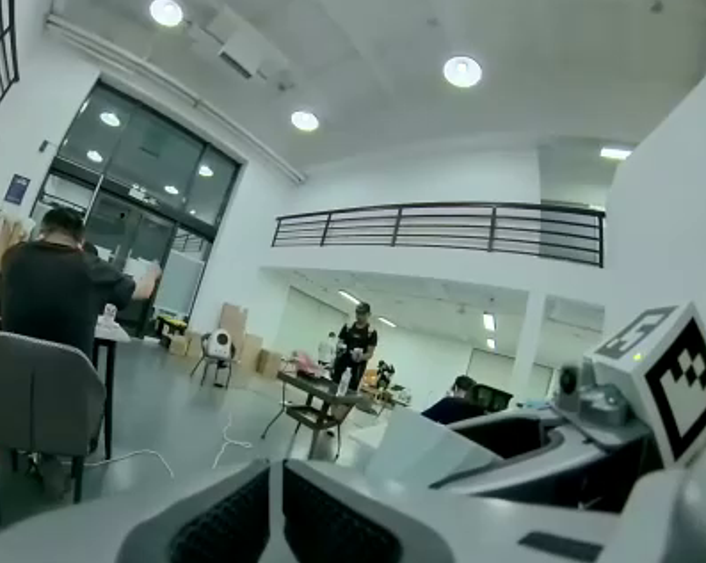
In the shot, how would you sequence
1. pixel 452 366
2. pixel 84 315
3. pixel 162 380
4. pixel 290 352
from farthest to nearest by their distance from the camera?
pixel 290 352 → pixel 452 366 → pixel 162 380 → pixel 84 315

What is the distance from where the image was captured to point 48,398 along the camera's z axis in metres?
0.370

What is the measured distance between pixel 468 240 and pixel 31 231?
6.416 meters

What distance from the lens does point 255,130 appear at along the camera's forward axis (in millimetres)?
5438

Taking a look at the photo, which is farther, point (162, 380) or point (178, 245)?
point (178, 245)

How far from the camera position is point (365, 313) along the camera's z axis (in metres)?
3.029

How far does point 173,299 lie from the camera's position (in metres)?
4.573

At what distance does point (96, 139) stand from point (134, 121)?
2.732 feet

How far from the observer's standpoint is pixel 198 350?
4.298 meters

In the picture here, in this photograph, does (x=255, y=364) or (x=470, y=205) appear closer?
(x=470, y=205)

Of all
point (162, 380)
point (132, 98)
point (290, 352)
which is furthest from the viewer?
point (290, 352)

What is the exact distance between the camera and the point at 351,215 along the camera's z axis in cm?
542.2

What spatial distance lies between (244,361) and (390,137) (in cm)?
571.8

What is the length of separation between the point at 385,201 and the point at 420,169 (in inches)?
34.76

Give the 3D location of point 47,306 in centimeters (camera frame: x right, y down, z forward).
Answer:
(-99.9, 3.6, 52.3)

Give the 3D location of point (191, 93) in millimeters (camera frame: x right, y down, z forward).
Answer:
(-2767, -3802, 4118)

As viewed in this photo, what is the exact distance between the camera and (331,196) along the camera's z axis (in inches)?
234.44

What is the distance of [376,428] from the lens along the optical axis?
1.023 metres

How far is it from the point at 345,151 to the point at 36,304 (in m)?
6.075

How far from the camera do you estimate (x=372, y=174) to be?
5.591 m

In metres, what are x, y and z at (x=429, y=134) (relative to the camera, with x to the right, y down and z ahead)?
(1.475, -2.676, 4.883)

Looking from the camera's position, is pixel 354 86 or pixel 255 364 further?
pixel 255 364

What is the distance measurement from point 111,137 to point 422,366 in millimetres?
8013
